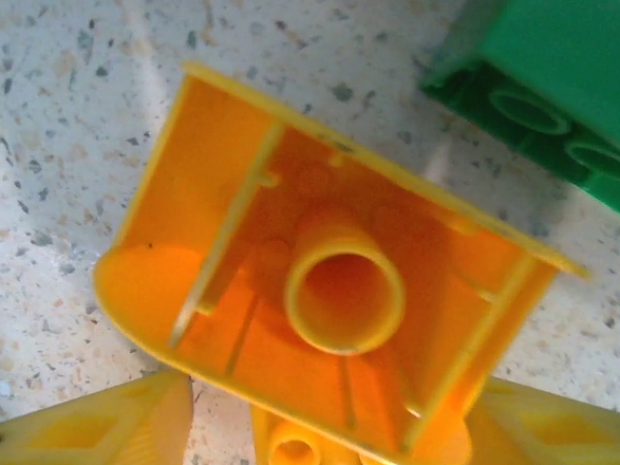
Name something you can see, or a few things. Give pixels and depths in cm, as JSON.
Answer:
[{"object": "green brick", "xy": [560, 97], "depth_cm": 5.2}, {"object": "counter", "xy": [64, 107], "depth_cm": 8.2}]

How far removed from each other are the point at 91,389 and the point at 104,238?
1.43 inches

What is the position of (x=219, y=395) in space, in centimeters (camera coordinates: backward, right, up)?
(-9.4, -2.1, -3.8)

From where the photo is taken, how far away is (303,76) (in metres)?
0.08

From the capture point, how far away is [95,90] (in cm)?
8.2

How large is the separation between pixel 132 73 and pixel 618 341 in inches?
4.66

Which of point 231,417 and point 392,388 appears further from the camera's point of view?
point 231,417

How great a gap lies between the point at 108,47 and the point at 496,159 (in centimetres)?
8.0

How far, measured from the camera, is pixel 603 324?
3.57 inches

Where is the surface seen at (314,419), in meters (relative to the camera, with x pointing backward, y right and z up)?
(-0.048, 0.001, -0.022)

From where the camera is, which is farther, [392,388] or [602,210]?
[602,210]

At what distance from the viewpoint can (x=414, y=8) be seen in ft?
0.26

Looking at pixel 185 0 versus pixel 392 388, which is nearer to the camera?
pixel 392 388

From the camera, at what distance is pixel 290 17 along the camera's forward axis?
0.259 ft

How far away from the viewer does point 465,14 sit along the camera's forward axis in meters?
0.07

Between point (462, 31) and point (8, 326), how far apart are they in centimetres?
10.9

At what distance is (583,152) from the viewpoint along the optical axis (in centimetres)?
7.2

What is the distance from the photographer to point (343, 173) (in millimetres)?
78
